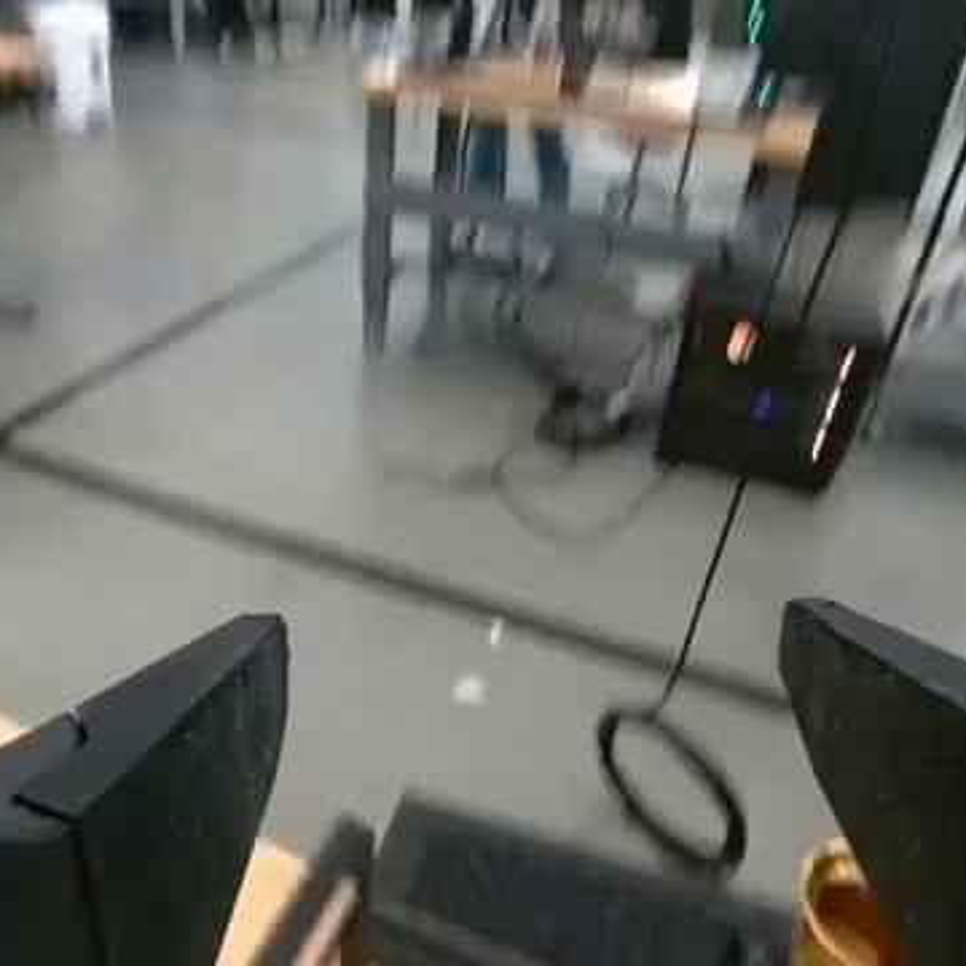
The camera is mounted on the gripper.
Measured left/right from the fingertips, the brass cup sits 77mm to the right.
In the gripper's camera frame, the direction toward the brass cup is down.
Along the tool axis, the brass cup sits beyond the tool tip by 57mm.
